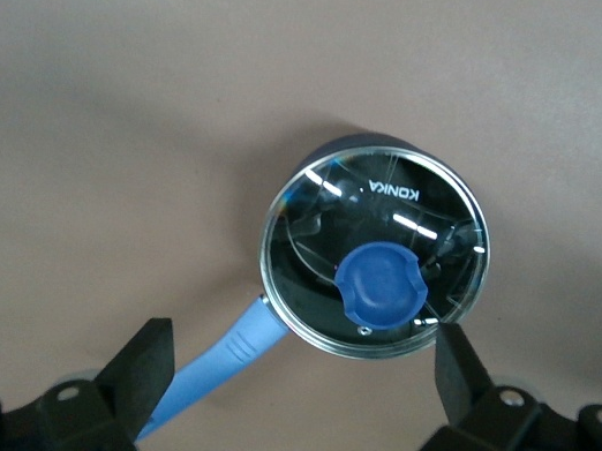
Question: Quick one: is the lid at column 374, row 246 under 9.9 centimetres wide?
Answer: No.

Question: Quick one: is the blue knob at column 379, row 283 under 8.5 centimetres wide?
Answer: Yes.

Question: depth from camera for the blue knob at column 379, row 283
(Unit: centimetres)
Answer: 28.9 centimetres.

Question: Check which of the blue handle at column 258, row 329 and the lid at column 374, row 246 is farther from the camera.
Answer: The blue handle.

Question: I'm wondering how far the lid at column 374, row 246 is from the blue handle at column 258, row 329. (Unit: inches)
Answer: 5.2 inches.

